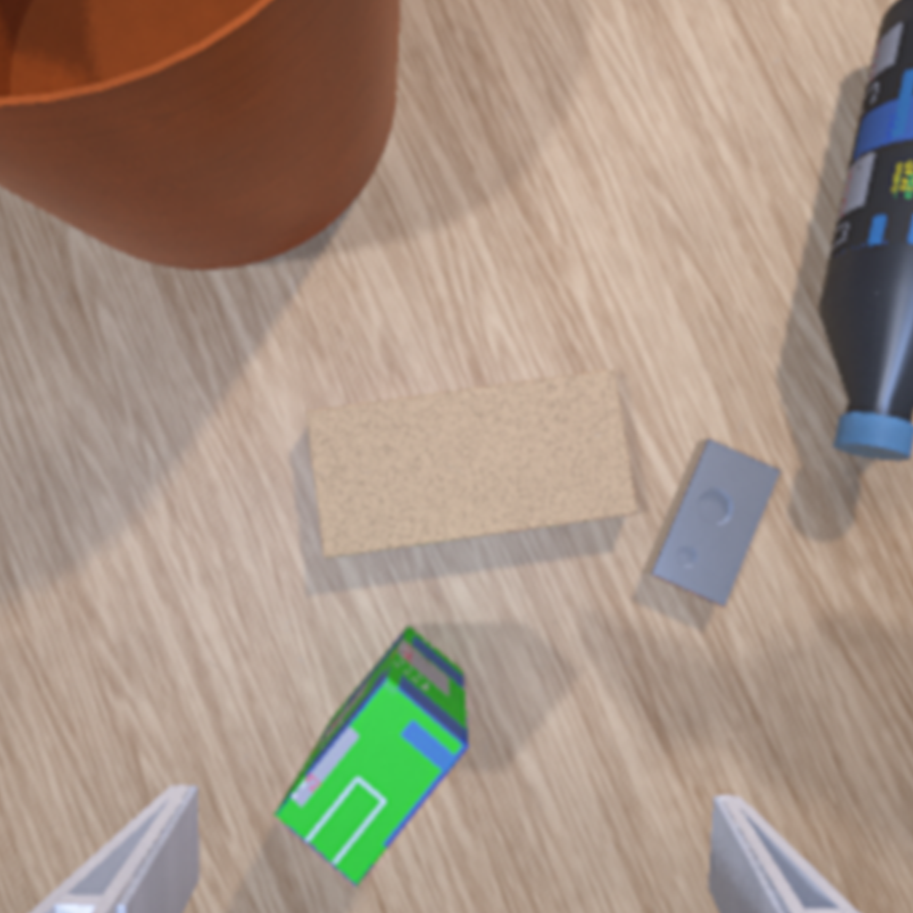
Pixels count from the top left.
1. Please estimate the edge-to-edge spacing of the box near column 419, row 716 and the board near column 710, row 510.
Approximately 0.09 m
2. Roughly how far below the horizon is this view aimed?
Approximately 86 deg
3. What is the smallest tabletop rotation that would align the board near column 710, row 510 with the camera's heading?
Approximately 20 deg
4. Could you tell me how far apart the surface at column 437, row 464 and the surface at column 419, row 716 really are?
Approximately 0.13 m
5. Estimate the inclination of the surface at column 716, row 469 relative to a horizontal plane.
Approximately 1 deg
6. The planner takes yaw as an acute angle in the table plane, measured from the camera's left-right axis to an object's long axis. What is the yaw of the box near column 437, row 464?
Approximately 8 deg
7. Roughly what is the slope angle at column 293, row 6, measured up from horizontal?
Approximately 88 deg
